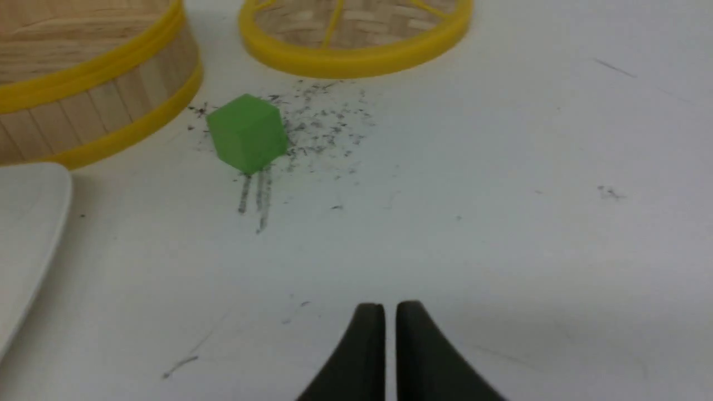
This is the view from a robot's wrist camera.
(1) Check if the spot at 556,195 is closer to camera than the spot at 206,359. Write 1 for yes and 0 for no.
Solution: 0
